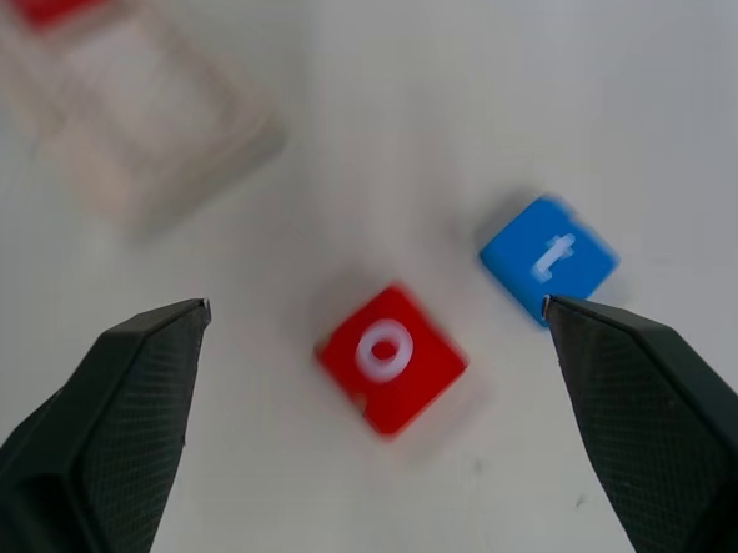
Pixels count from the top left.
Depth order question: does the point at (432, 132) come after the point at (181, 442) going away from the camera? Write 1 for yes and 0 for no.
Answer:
1
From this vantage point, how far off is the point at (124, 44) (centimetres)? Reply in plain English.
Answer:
Somewhere near 16.1 centimetres.
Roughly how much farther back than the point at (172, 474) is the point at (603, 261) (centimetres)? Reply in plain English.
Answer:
My estimate is 6.3 centimetres.
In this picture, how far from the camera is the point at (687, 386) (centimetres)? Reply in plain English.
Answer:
Somewhere near 6.5 centimetres.
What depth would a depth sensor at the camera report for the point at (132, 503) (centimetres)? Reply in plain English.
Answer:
Estimated at 6.8 centimetres.
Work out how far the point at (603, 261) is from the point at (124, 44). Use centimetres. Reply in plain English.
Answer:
Looks like 16.9 centimetres.
